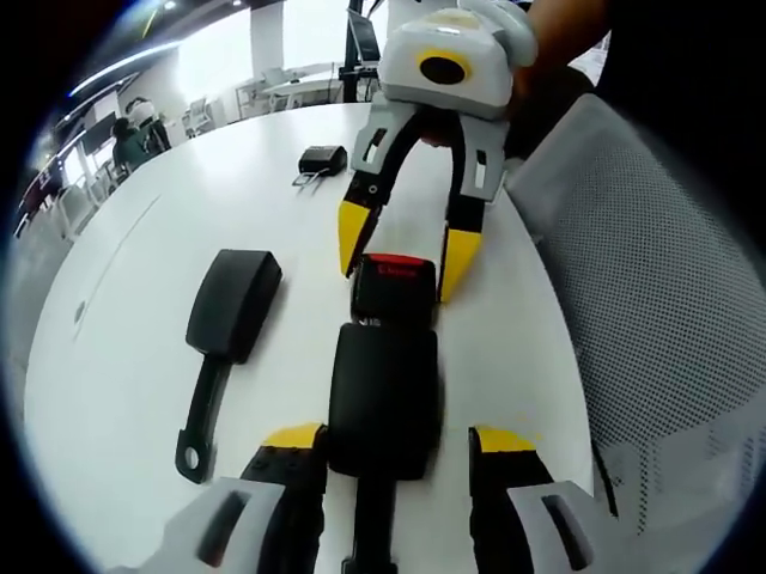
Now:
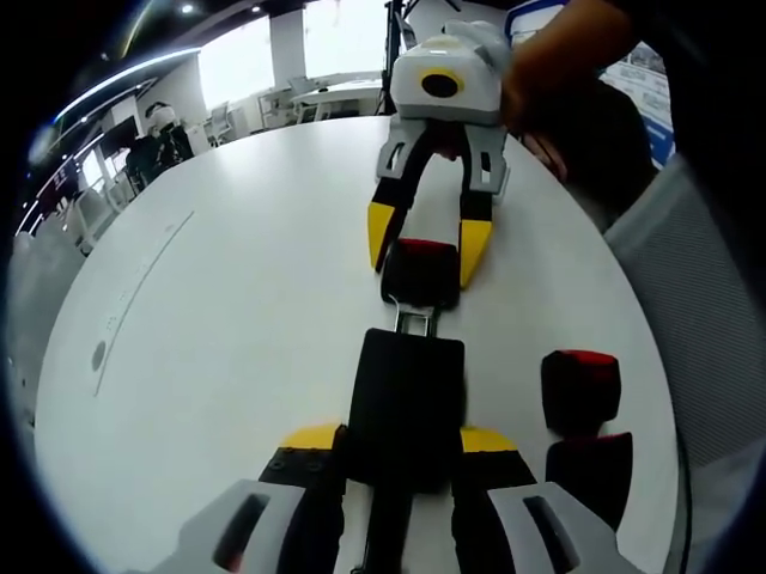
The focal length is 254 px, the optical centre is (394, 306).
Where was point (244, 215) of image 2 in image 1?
[189, 192]
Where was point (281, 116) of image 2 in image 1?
[258, 107]
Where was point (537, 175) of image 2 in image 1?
hidden
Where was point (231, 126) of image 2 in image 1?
[209, 118]
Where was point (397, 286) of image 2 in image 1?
moved
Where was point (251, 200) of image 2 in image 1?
[197, 181]
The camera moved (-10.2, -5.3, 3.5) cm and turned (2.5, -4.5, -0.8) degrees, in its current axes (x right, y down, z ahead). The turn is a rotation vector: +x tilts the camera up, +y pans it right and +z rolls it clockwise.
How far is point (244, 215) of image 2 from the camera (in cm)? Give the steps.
Same point in image 1: (189, 192)
Lens distortion: too large to triangulate
Depth ≈ 25.0 cm
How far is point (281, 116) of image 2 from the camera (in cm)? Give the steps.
Same point in image 1: (258, 107)
Lens distortion: too large to triangulate
Depth ≈ 310.6 cm
